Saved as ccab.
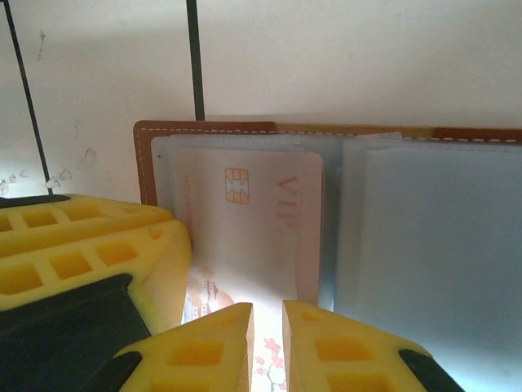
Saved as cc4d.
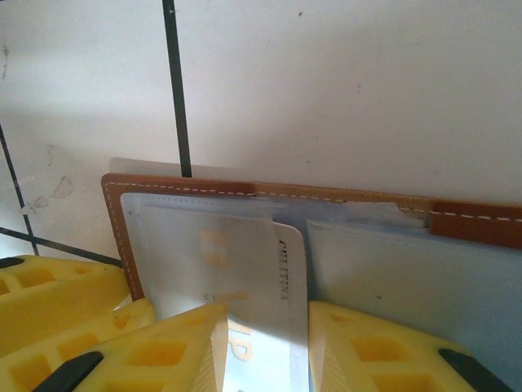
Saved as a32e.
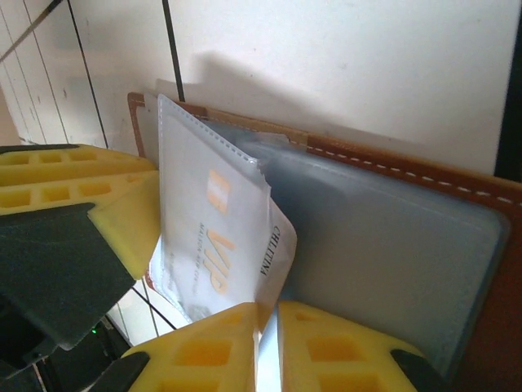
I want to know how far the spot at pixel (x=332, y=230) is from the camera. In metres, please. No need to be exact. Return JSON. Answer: {"result_m": 0.08}
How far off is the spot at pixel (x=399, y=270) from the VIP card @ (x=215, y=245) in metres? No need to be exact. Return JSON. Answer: {"result_m": 0.06}
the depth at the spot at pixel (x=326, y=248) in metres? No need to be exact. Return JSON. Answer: {"result_m": 0.08}
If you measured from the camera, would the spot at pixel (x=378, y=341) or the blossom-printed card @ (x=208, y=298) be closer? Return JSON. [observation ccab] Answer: {"result": "spot at pixel (x=378, y=341)"}
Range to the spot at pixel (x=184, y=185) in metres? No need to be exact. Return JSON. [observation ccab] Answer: {"result_m": 0.11}
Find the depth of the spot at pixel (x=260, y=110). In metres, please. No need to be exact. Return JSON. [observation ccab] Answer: {"result_m": 0.10}
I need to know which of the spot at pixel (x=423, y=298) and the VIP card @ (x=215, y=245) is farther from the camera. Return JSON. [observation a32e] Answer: {"result": "VIP card @ (x=215, y=245)"}
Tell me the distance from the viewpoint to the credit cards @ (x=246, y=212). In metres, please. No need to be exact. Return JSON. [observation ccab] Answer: {"result_m": 0.10}
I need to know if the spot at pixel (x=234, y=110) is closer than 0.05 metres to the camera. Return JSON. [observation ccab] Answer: {"result": false}
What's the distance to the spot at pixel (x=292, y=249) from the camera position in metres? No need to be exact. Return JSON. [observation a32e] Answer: {"result_m": 0.08}
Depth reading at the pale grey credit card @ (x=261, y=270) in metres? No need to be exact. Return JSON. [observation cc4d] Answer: {"result_m": 0.09}
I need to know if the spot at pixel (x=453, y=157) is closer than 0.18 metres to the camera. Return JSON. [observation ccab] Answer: {"result": true}
